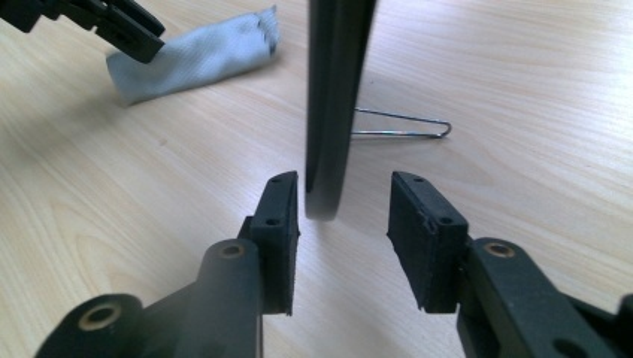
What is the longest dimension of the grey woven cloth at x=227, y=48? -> approx. 13.9 cm
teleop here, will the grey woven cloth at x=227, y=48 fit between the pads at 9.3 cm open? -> yes
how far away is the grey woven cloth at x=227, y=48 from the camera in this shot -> approx. 25.9 cm
